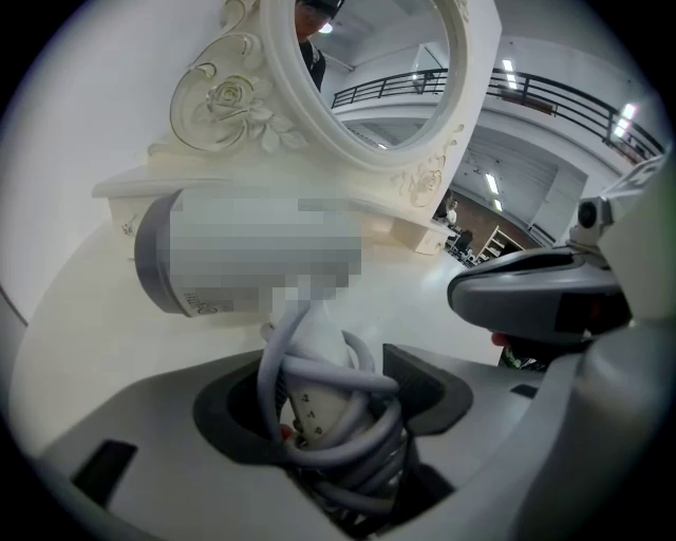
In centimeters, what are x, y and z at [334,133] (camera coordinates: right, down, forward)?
(-0.4, -22.7, 22.0)

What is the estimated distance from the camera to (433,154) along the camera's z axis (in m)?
0.35

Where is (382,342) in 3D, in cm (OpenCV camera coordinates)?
(4.9, 8.0, 15.8)

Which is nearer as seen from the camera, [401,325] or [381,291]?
[401,325]

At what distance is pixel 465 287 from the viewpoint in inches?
2.83

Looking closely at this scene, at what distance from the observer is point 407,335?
17.5cm

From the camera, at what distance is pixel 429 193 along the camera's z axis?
0.43 meters

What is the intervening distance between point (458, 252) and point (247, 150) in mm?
5768

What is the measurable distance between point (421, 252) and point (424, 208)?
174 mm

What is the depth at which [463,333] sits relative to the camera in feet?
0.68

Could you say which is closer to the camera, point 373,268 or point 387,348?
point 387,348

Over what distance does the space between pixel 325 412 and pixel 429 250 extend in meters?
0.47

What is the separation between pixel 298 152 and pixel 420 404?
0.32 metres

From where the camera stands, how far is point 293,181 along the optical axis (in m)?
0.25

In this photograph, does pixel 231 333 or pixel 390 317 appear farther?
pixel 390 317

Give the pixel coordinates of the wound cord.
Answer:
(338, 428)

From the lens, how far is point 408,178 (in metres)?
0.37

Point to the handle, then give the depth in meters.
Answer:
(314, 388), 0.059 meters

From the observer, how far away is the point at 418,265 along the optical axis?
347 millimetres
